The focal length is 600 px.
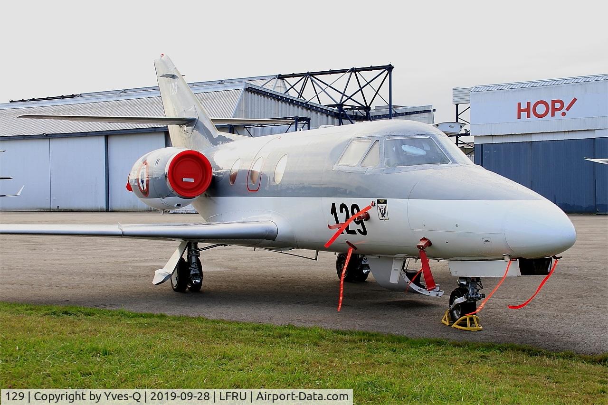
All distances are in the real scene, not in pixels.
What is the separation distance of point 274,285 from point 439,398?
22.0ft

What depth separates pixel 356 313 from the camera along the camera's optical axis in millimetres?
8430

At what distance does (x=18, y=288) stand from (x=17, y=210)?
43.1 m

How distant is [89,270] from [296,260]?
16.1ft

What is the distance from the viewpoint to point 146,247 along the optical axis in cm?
1906

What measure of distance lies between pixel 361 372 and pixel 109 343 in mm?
2469

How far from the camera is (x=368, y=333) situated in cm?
685

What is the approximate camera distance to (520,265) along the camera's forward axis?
6.64 meters

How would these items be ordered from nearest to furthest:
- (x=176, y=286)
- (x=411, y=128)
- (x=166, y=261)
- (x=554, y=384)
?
(x=554, y=384)
(x=411, y=128)
(x=176, y=286)
(x=166, y=261)

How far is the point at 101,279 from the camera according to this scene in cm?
1168

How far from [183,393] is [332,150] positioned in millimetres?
4781

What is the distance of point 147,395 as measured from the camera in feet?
14.7

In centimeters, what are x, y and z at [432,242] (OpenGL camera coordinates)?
(148, -47, -695)

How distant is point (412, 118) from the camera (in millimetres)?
50406

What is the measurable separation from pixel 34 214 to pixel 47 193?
18.9ft

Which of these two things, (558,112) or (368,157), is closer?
(368,157)

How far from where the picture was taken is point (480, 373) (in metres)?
5.22

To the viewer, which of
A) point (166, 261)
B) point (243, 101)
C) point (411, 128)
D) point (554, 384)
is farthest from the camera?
point (243, 101)

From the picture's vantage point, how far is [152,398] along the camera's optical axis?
175 inches

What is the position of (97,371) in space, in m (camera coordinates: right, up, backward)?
(-1.70, -1.39, -4.97)

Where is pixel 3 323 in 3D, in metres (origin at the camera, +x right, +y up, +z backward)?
(-3.53, -1.41, -7.07)

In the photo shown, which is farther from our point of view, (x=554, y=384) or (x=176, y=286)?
(x=176, y=286)

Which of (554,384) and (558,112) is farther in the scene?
(558,112)
